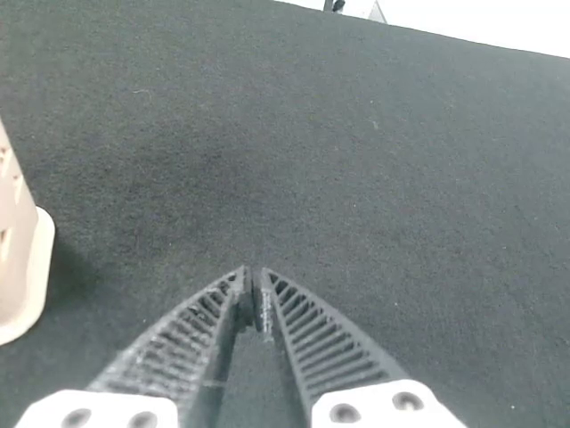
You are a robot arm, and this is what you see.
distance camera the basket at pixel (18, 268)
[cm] About 18.7 cm.
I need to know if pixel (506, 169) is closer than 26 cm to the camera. No
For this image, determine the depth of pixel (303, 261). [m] Maybe 0.242 m.
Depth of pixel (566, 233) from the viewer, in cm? Roughly 29.9 cm from the viewpoint.
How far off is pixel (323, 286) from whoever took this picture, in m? Estimated at 0.235 m.
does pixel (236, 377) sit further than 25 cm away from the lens No
